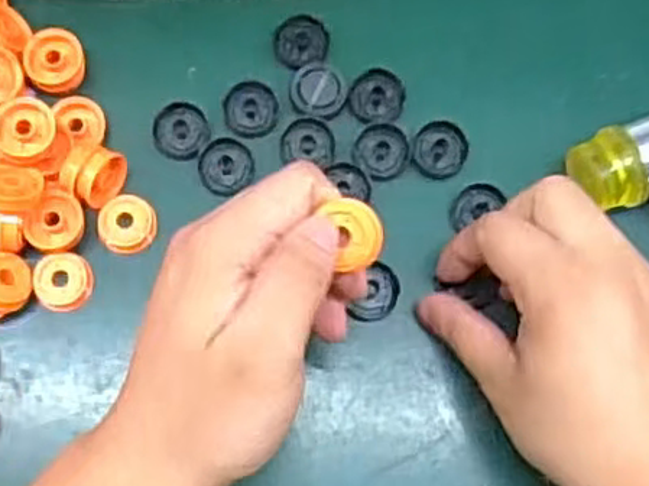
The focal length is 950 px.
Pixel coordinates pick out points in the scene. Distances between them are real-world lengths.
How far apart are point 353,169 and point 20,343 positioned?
163mm

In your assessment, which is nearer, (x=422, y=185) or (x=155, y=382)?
(x=155, y=382)

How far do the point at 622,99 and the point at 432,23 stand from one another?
0.09 meters

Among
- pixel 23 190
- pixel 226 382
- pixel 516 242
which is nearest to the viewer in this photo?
pixel 226 382

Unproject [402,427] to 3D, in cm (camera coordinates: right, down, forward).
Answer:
(3.3, 7.8, 40.2)

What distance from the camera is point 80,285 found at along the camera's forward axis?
1.322 feet

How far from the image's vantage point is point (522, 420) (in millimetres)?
355

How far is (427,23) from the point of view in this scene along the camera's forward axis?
45.5 centimetres

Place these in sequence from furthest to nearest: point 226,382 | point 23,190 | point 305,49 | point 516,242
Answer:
point 305,49, point 23,190, point 516,242, point 226,382

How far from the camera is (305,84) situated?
0.43m

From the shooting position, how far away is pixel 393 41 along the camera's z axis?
44.9 cm

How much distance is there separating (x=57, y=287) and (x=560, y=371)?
8.21 inches

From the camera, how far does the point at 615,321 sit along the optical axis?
33.8cm

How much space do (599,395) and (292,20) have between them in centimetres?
21.7

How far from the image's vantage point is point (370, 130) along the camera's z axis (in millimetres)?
429

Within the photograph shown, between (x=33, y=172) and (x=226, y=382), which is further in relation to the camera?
(x=33, y=172)

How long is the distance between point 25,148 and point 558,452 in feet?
0.80

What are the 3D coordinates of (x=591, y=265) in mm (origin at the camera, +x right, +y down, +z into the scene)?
(97, 8, 348)

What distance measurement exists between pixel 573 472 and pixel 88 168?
226mm

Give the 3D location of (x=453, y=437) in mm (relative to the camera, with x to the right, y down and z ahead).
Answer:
(54, 82, 400)

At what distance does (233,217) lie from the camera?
1.041 feet

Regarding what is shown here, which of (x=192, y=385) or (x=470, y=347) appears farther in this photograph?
(x=470, y=347)

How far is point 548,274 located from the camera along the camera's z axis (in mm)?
346
